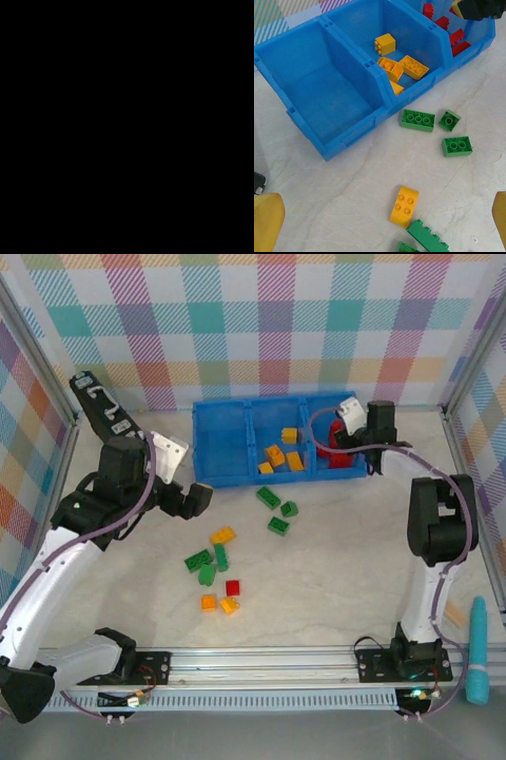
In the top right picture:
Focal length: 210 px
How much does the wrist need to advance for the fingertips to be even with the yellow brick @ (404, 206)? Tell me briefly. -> Approximately 17.8 centimeters.
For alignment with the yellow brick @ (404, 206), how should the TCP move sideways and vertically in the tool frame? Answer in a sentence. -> Shift it 3.0 centimeters to the right and 19.3 centimeters down.
